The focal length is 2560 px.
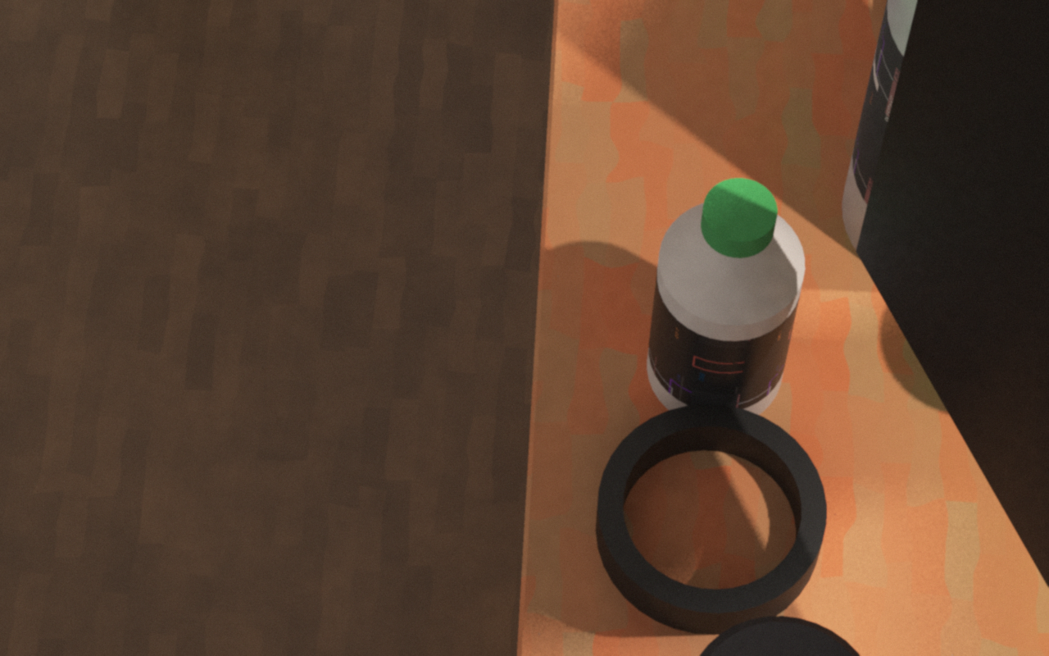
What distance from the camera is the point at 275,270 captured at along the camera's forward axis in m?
2.255

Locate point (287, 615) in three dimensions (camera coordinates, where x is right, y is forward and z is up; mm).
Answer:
(-194, 2099, -235)

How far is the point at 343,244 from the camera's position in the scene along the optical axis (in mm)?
2269

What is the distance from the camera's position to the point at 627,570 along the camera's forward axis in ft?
3.517

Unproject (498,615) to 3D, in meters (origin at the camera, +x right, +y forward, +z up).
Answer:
(-0.021, 2.101, -0.236)

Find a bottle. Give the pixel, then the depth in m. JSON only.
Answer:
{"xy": [724, 301], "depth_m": 1.044}

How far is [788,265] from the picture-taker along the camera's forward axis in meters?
1.051

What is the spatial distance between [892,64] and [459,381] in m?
1.180

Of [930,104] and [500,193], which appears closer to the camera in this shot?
[930,104]

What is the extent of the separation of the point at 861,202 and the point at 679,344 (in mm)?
125

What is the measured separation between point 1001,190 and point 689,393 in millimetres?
282

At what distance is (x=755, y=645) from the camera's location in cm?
96.4

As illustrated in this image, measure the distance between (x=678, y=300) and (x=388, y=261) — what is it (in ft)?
4.009

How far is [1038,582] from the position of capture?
1097 millimetres

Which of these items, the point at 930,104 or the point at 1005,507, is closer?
the point at 930,104

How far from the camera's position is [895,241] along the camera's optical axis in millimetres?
963

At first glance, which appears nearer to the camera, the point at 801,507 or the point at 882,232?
the point at 882,232

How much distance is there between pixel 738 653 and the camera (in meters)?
0.963
